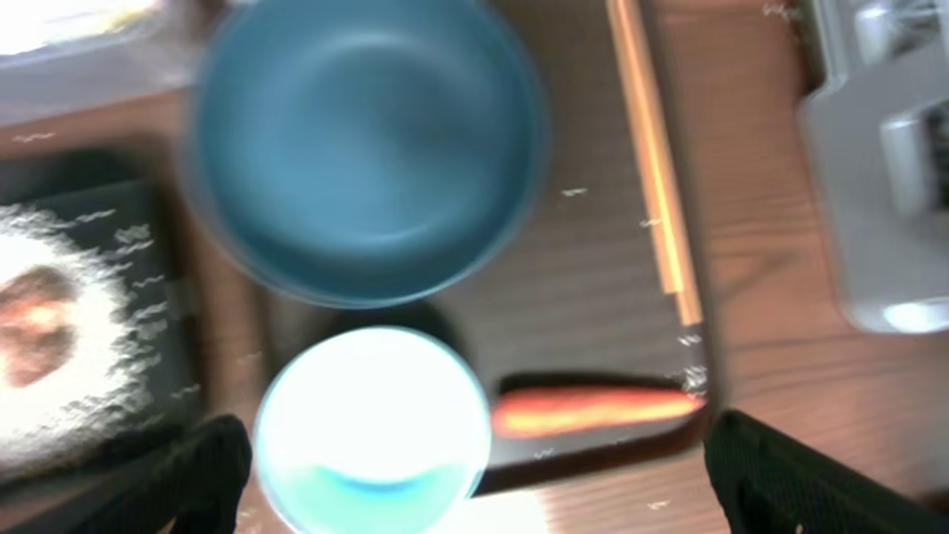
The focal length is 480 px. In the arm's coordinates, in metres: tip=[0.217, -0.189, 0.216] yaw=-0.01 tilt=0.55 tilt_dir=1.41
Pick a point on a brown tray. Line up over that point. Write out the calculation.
Brown tray: pixel (579, 306)
Where the gripper would land: (444, 348)
Error right in the picture ≈ 0.091 m
Error up in the picture ≈ 0.029 m
Picture right, in the arm's axes = (cos(yaw), sin(yaw)) = (cos(-0.01), sin(-0.01)) = (1.000, -0.010)
Picture up, in the arm's axes = (-sin(yaw), cos(yaw)) = (0.010, 1.000)
Move = error right × picture right + error up × picture up = 0.091 × (1.000, -0.010) + 0.029 × (0.010, 1.000) = (0.091, 0.028) m
Goal = tip + move = (0.217, -0.189) + (0.091, 0.028) = (0.308, -0.161) m
Distance to move = √(0.091² + 0.028²) = 0.095 m
Lined up before the move (within 0.02 m)? 0.095 ≥ 0.02, so no
